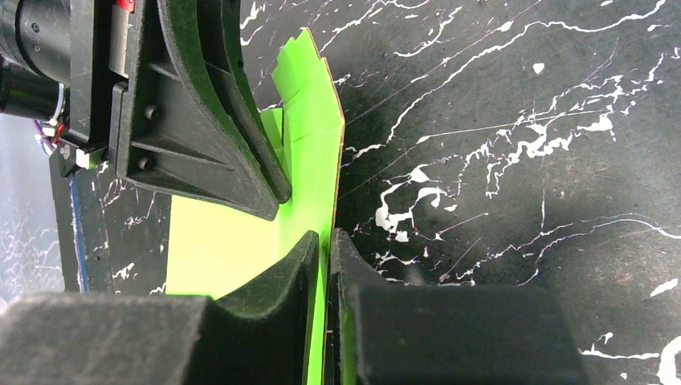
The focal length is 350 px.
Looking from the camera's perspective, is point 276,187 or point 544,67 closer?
point 544,67

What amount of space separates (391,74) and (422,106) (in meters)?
0.028

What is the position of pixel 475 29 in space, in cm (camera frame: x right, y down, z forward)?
(6.8, -8.4, 17.4)

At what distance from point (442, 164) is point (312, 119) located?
0.071 metres

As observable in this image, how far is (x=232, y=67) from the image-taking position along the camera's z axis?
0.182 m

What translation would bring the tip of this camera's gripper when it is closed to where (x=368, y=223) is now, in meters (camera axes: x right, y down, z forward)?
(0.023, -0.002, 0.052)

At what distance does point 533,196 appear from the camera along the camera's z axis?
156 millimetres

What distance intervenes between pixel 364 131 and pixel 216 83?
8.5 centimetres

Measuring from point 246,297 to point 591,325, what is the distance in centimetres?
14.4

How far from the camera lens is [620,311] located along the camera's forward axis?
5.40 inches

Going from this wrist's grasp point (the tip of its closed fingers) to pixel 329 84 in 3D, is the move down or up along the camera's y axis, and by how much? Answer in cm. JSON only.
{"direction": "up", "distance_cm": 7.0}

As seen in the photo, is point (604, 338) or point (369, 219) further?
point (369, 219)

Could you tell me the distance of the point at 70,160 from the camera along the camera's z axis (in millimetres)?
429

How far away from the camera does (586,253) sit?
14.4cm

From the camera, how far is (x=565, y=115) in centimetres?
15.1

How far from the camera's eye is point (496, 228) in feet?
0.538

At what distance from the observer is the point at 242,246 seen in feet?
0.783

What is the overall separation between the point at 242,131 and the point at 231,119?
0.051ft

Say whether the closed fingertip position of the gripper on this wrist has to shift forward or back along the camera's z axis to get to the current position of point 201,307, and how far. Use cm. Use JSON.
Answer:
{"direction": "back", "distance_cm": 11.3}

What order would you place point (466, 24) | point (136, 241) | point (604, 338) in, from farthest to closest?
point (136, 241) → point (466, 24) → point (604, 338)

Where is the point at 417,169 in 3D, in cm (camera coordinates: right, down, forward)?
(4.1, -1.4, 18.7)

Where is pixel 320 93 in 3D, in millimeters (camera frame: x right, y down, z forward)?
(-11, -51, 173)

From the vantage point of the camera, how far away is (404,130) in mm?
192

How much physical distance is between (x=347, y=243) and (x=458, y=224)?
0.249ft

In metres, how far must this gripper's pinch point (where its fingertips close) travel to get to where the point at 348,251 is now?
0.037

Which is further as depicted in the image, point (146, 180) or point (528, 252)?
point (146, 180)

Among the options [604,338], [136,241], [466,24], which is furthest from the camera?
[136,241]
